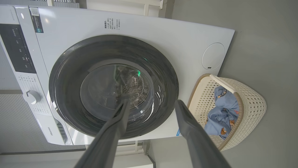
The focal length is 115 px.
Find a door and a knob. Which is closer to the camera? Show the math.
Door: at (67, 70), depth: about 34.3 cm
Knob: at (31, 96), depth: about 38.0 cm
Depths: 34.3 < 38.0
Answer: door
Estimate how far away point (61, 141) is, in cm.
52.5
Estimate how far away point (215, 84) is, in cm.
46.0
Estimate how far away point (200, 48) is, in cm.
42.0
